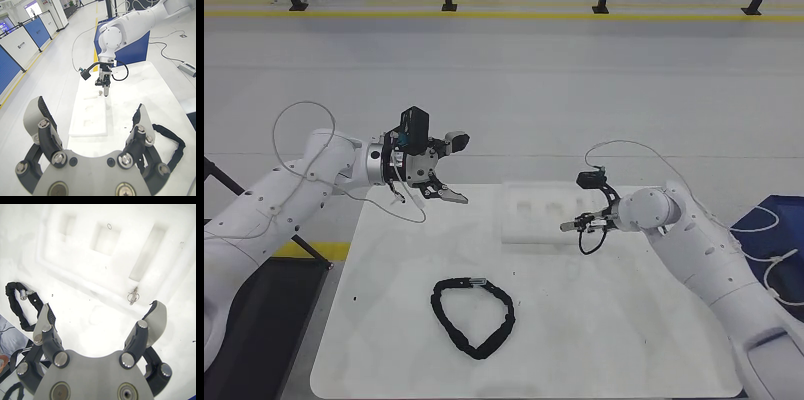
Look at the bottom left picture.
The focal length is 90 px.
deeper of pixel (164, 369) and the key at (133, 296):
key at (133, 296)
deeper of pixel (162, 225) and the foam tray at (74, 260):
foam tray at (74, 260)
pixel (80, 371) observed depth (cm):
5.2
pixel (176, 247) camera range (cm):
12.7
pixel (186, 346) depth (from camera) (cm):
19.2
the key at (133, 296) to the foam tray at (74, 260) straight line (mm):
144
